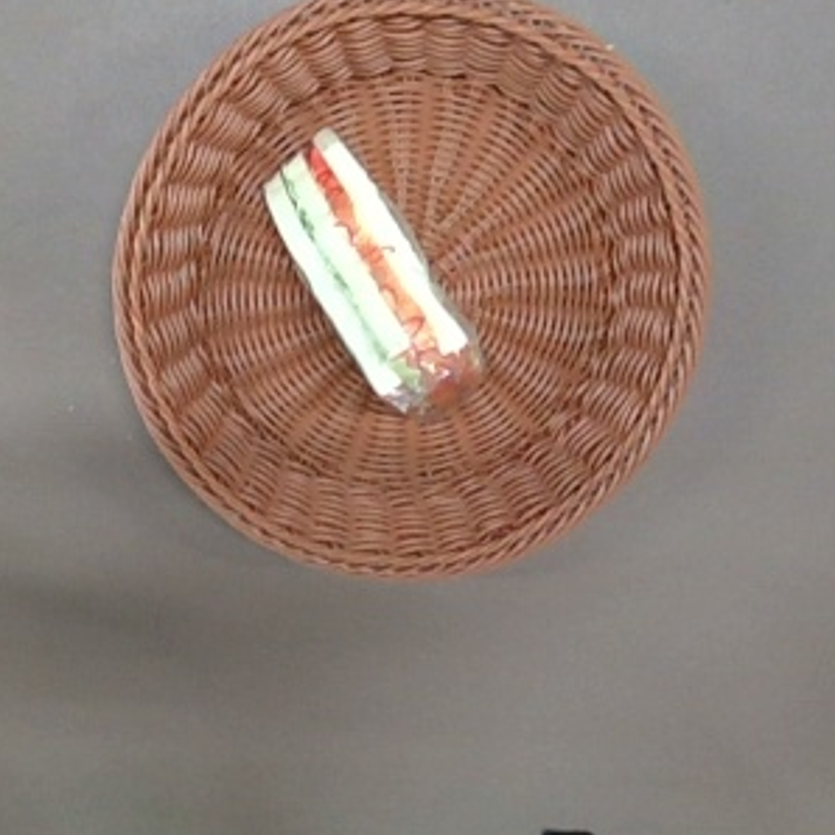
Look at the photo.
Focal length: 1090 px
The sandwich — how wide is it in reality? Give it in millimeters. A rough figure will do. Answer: 50 mm
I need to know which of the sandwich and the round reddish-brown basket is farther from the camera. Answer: the round reddish-brown basket
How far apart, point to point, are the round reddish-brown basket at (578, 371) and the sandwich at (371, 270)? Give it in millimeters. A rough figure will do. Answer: 156 mm
